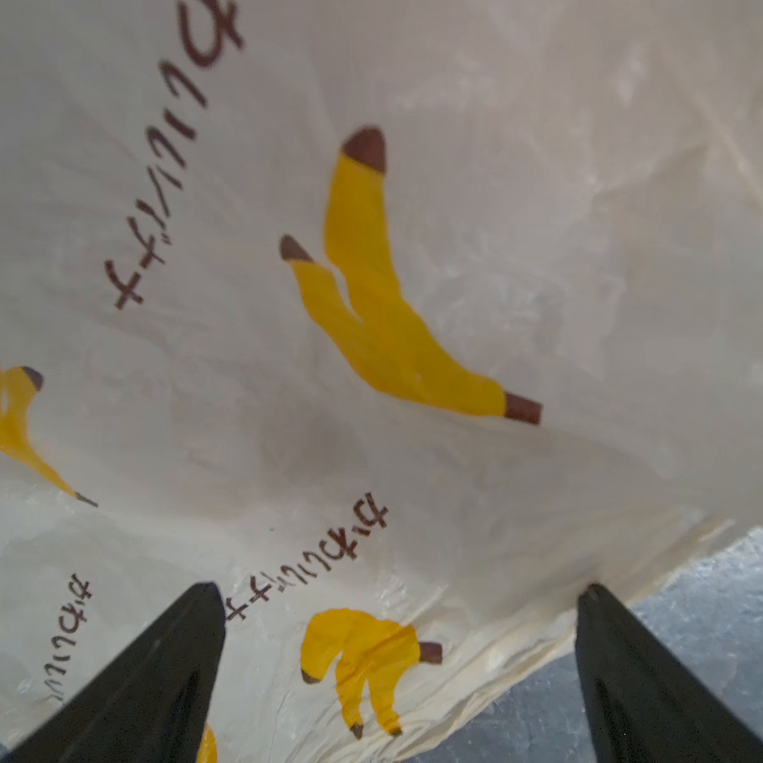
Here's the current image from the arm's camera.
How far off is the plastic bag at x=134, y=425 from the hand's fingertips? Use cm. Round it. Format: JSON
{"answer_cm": 8}
